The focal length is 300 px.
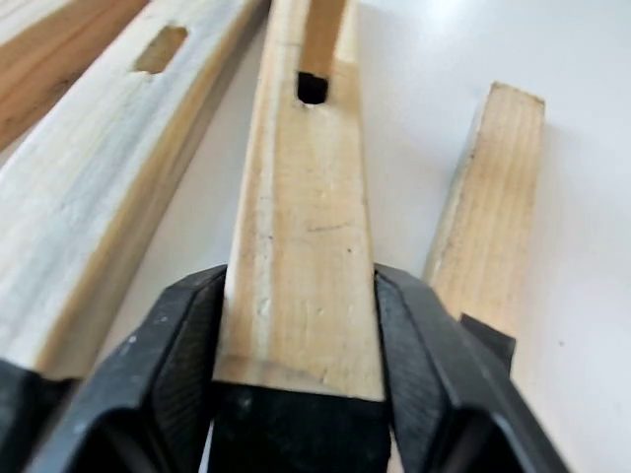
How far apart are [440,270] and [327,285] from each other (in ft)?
0.122

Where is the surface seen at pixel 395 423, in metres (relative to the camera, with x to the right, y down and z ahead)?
(0.020, 0.038, 0.068)

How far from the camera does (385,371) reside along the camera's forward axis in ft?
0.243

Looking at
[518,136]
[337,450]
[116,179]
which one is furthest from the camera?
[518,136]

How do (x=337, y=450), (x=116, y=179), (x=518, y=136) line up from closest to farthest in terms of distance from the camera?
1. (x=337, y=450)
2. (x=116, y=179)
3. (x=518, y=136)

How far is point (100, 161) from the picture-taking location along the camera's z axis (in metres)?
0.093

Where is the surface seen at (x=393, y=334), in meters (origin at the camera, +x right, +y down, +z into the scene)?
(0.020, 0.019, 0.072)

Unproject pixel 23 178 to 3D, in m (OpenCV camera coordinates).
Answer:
(-0.085, -0.022, 0.088)

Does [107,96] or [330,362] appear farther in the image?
[107,96]

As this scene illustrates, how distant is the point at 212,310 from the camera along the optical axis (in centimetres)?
7.7

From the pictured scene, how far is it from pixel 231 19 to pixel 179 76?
0.042 metres

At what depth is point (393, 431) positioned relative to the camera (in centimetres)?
6.8

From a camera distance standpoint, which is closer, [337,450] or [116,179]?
[337,450]

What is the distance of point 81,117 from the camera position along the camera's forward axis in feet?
0.328

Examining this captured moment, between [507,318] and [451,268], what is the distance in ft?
0.067

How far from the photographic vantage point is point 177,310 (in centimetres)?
6.8

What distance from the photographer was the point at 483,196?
0.107m

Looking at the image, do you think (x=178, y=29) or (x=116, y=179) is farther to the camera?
(x=178, y=29)

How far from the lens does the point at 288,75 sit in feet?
0.355

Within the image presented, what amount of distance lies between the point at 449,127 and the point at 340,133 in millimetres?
64

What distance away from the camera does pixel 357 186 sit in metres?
0.093

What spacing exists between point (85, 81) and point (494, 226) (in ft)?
0.502

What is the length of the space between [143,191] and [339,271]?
6.6 cm
